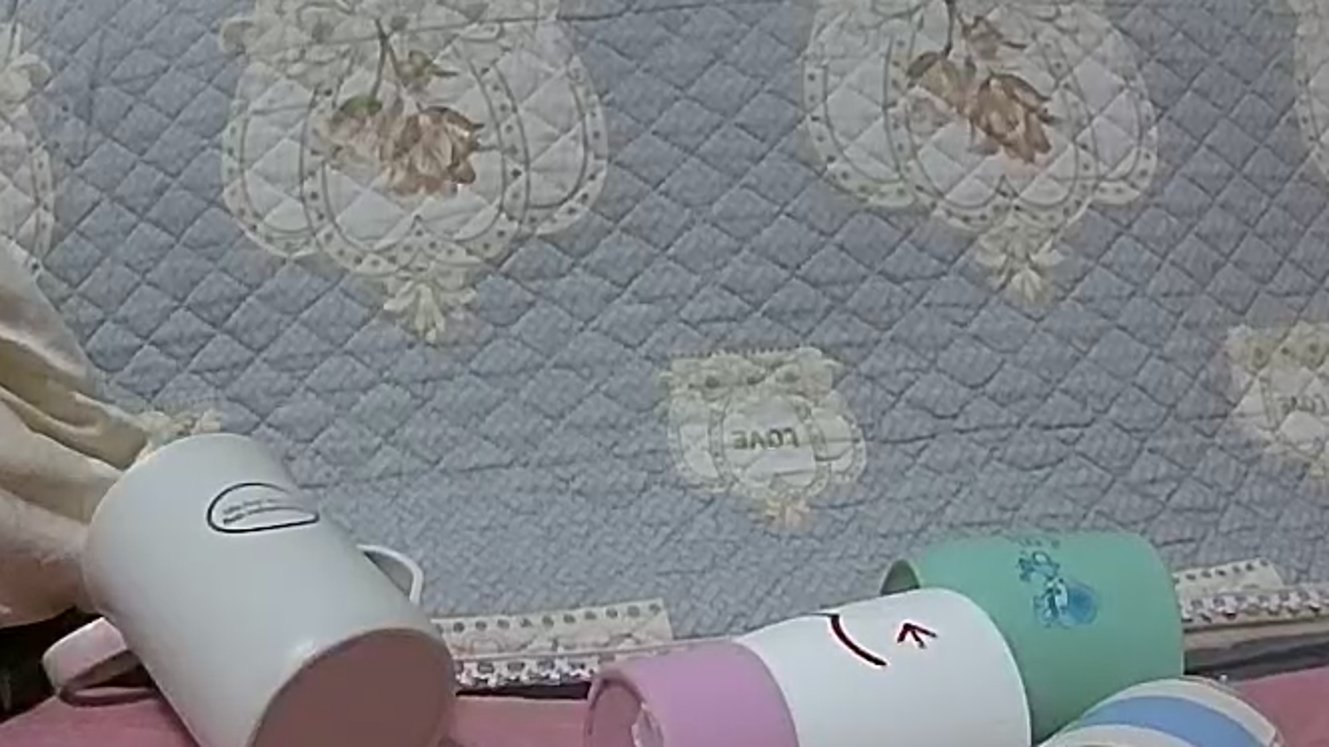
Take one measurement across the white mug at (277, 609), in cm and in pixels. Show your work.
True size ~ 7.7 cm
Edge pixels: (188, 738), (336, 525)
Size in the image = sqrt((336 - 188)**2 + (738 - 525)**2) = 259 px
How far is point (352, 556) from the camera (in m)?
0.36
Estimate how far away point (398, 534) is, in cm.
54.7
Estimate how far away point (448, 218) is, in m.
0.58
